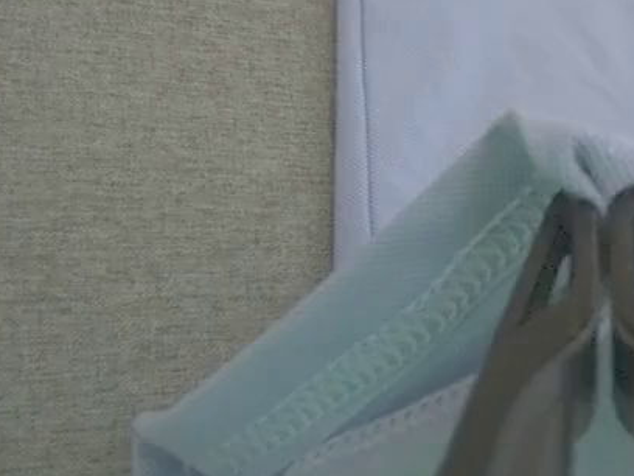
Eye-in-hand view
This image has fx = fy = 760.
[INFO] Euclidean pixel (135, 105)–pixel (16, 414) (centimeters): 7.5
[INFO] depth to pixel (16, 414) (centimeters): 18.3
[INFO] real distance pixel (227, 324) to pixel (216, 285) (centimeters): 1.0
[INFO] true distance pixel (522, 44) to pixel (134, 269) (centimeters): 13.5
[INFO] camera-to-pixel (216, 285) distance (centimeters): 19.9
